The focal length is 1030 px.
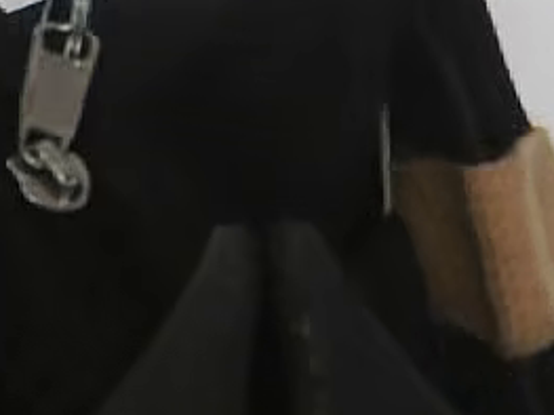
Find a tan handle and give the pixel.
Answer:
(508, 232)

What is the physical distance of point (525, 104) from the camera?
0.334 metres

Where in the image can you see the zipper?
[55, 108]

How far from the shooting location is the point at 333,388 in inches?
3.38

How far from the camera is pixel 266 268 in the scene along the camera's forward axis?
0.107 m

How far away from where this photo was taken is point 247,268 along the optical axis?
106mm

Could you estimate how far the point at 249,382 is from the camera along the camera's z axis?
92mm

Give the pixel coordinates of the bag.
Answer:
(213, 93)

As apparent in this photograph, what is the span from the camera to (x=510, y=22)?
33.1cm

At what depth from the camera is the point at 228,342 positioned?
0.305 ft

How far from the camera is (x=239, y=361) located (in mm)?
90
